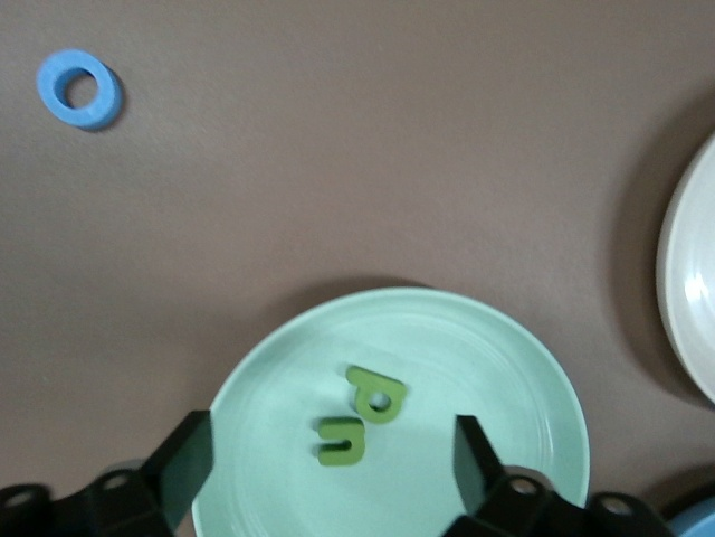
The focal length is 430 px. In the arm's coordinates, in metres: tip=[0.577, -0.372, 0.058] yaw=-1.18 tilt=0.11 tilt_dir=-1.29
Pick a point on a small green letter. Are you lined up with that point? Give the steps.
Small green letter: at (373, 385)
Where the gripper would land: (328, 383)
Gap right in the picture ≈ 0.023 m
Gap up in the picture ≈ 0.000 m
Picture right, in the arm's axes = (cos(yaw), sin(yaw)) = (cos(-1.18), sin(-1.18)) = (0.381, -0.925)
Picture up, in the arm's axes = (-sin(yaw), cos(yaw)) = (0.925, 0.381)
Move = gap right × picture right + gap up × picture up = 0.023 × (0.381, -0.925) + 0.000 × (0.925, 0.381) = (0.009, -0.021) m
Target = tip + move = (0.577, -0.372) + (0.009, -0.021) = (0.586, -0.393) m
Distance to move = √(0.009² + (-0.021)²) = 0.023 m
Lined up (within 0.02 m)? 0.023 ≥ 0.02, so no
